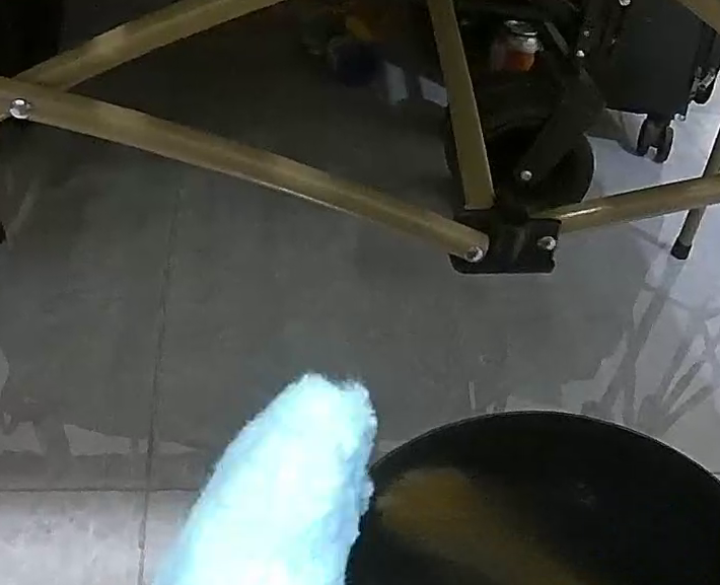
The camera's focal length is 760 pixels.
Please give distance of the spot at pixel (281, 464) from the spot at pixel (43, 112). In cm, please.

19.1

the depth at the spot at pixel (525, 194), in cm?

85.3

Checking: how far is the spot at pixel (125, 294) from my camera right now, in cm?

74.6

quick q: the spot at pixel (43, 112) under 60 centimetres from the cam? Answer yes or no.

Yes

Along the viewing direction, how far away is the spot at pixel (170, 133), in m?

0.280

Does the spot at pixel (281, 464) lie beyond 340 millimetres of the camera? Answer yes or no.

No

